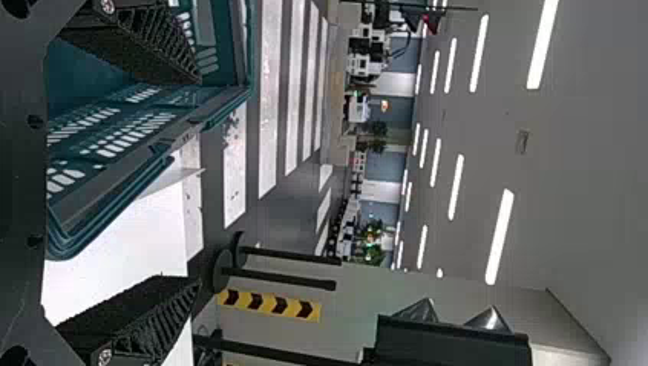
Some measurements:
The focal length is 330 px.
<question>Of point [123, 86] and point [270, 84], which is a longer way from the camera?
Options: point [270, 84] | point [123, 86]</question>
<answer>point [270, 84]</answer>
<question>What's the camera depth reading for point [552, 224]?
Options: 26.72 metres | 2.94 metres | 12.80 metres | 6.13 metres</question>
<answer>2.94 metres</answer>
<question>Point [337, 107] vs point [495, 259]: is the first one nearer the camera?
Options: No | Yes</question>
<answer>No</answer>
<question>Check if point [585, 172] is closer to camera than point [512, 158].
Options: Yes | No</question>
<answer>Yes</answer>
